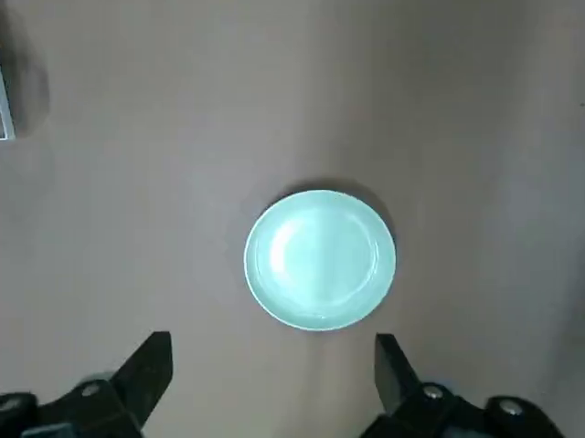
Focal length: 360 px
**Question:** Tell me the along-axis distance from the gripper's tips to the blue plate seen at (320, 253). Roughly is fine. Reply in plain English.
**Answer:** Along where the gripper points, the separation between its tips and the blue plate seen at (320, 253) is 0.33 metres.

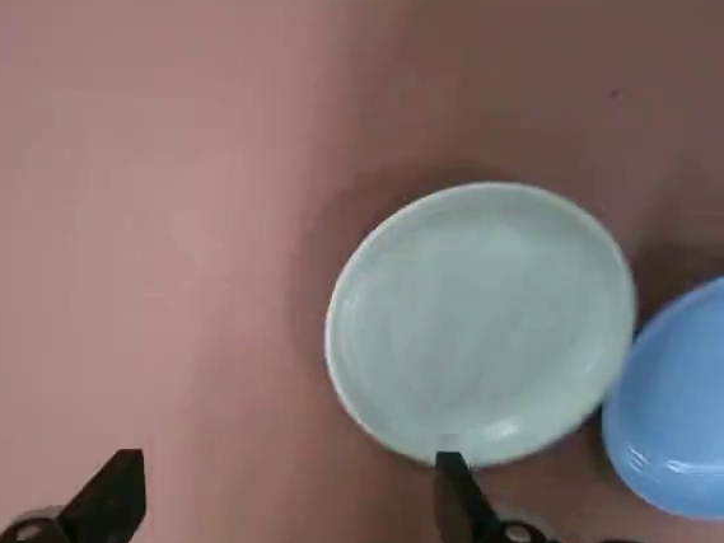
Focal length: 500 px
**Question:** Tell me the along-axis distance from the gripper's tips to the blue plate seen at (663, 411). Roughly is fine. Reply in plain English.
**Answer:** Along where the gripper points, the separation between its tips and the blue plate seen at (663, 411) is 0.20 metres.

